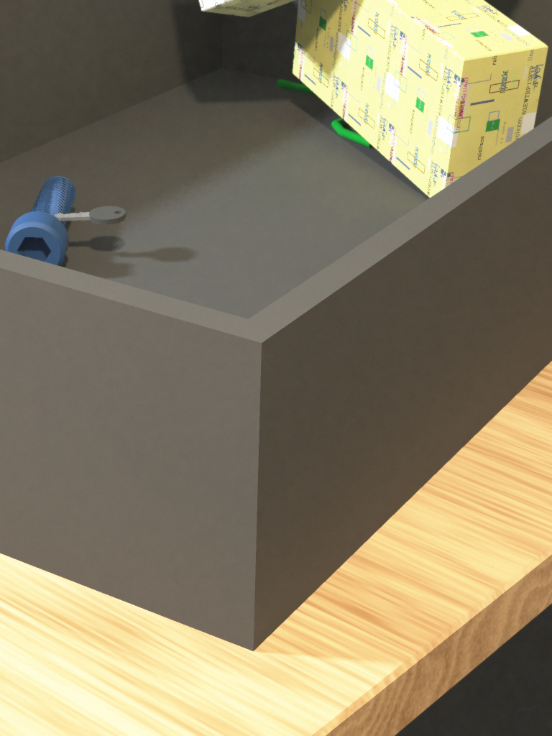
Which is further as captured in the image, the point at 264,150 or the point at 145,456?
the point at 264,150

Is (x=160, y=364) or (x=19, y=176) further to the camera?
(x=19, y=176)

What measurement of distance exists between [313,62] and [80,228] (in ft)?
0.76

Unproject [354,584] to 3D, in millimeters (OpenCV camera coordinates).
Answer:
(29, 81, 606)

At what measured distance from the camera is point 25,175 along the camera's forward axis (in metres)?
0.98

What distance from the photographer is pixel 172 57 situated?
3.715 ft

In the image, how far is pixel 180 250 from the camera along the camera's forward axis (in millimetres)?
881

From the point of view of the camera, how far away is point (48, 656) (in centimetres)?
56.2

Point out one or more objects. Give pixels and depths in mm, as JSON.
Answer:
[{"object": "bolt", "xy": [43, 224], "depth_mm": 830}]

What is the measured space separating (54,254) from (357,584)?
11.99 inches

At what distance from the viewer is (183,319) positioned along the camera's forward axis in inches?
20.78

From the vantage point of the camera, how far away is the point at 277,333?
0.52m

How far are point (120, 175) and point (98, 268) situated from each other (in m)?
0.14

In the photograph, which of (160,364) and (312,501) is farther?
(312,501)

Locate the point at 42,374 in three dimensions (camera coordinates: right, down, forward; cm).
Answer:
(-8.2, 0.2, 57.0)

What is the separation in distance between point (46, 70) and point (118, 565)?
506 millimetres

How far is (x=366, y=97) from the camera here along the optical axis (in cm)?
99.8

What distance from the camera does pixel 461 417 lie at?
0.69 m
